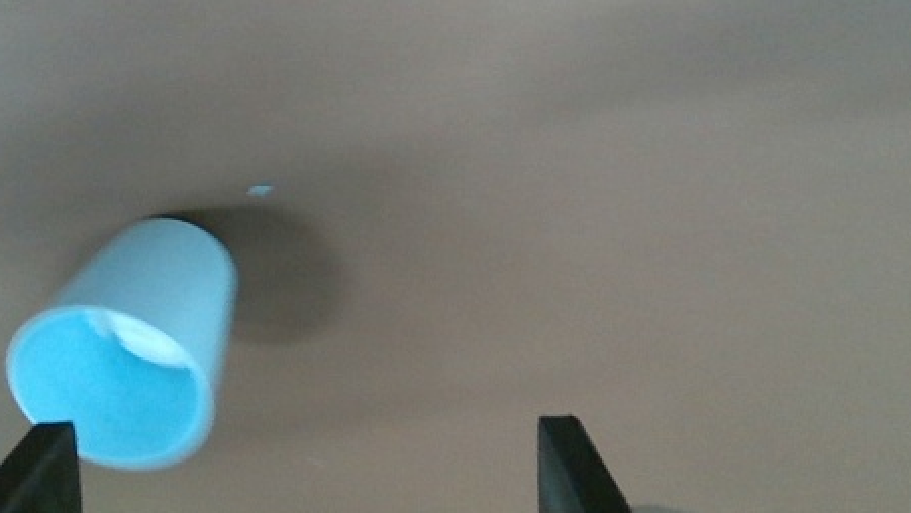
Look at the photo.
How far into the scene is the cup at (118, 366), counting from the camera, in cm? A rough figure will do. Tell me briefly. -> About 31 centimetres.
hmm, the cup at (118, 366)... left of my hand or right? Tell me briefly. -> Left, no doubt.
